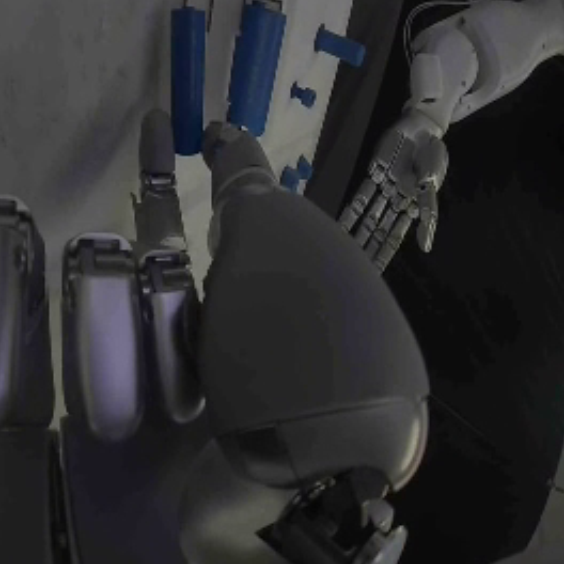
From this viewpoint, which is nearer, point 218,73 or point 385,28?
point 218,73

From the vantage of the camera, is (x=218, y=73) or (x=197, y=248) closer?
(x=218, y=73)

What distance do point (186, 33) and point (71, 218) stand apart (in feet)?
0.29

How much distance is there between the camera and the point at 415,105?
0.38m

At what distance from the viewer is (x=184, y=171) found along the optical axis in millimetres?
166

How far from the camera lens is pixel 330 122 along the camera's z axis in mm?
385

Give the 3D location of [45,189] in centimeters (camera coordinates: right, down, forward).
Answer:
(-9.7, -2.8, 9.0)

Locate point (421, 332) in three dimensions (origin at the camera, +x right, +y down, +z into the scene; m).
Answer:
(0.416, 0.128, 0.833)

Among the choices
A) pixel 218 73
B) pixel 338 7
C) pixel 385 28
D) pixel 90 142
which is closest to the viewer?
pixel 90 142

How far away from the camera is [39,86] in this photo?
2.66 inches

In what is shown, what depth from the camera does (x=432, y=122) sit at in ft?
1.22

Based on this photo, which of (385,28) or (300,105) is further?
(385,28)

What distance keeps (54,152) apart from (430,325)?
912 mm

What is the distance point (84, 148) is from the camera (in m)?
0.10

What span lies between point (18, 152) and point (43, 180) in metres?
0.02

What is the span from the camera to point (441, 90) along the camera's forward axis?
346 mm

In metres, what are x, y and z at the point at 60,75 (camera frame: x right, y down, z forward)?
(-0.081, -0.060, 0.073)

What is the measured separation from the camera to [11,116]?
6.3 cm

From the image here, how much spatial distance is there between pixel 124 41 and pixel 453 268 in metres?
0.85

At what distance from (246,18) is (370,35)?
38.3 cm

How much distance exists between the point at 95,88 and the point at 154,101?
3.5cm

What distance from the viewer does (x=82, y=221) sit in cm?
11.5

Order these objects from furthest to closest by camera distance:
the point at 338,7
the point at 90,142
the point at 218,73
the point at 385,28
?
1. the point at 385,28
2. the point at 338,7
3. the point at 218,73
4. the point at 90,142
